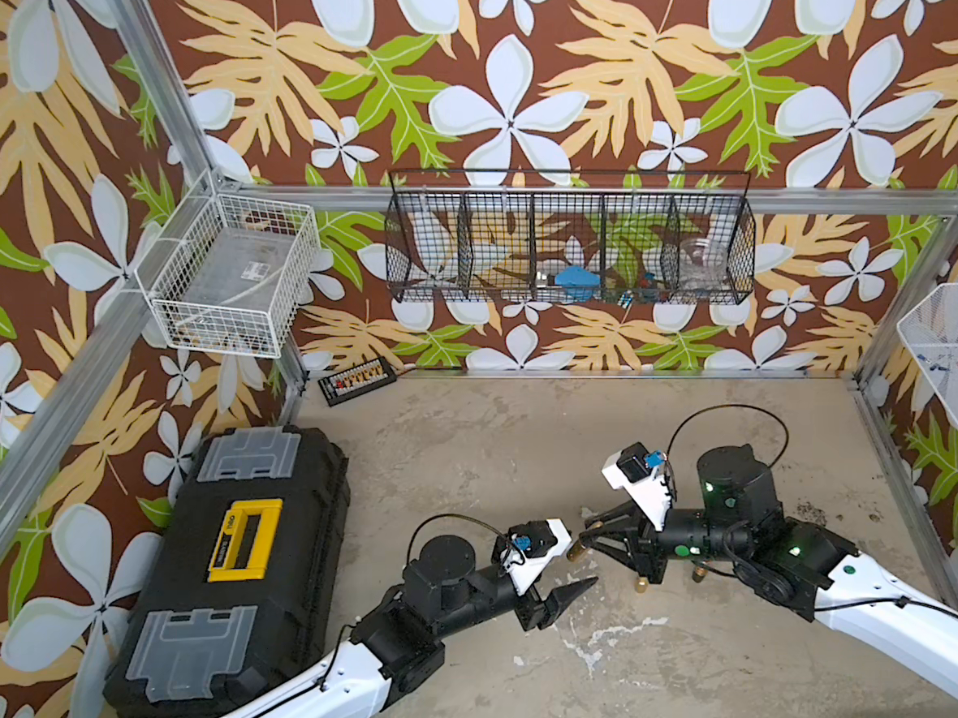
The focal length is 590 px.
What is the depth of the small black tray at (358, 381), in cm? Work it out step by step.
Edges: (322, 393), (393, 369)
Real size ≈ 14.6 cm
Size in pixels = √((393 - 322)² + (393 - 369)²) = 75 px
Distance from the camera = focal length · real size / size in pixels = 590 · 14.6 / 75 = 114.9 cm
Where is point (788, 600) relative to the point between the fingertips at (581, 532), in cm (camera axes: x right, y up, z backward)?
18.7, -3.8, 15.6
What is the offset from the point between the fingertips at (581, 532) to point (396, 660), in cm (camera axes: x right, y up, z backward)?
-18.8, -10.3, 13.4
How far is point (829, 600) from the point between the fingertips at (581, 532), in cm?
28.3
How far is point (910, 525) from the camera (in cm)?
103.8
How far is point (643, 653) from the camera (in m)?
0.88
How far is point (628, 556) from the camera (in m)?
0.67
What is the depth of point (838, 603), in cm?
52.3
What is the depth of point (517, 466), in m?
1.09
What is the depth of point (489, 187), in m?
0.93
